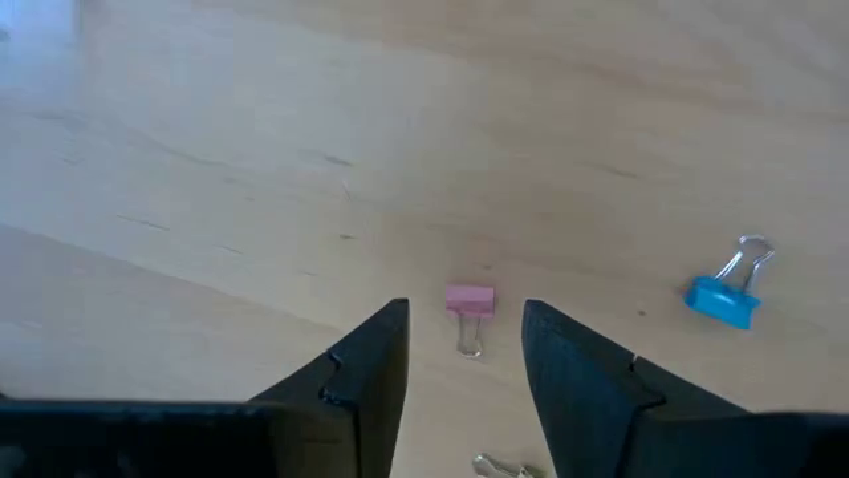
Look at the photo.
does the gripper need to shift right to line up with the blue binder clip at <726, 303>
Yes
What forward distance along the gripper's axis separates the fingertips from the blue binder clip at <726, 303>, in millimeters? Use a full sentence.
Depth-wise, along the approach, the blue binder clip at <726, 303> lies in front of the fingers by 10 millimeters.
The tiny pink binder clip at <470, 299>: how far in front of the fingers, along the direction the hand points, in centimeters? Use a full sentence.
The axial distance from the jaws to the tiny pink binder clip at <470, 299> is 3.0 centimeters.
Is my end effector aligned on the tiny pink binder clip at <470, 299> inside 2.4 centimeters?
Yes
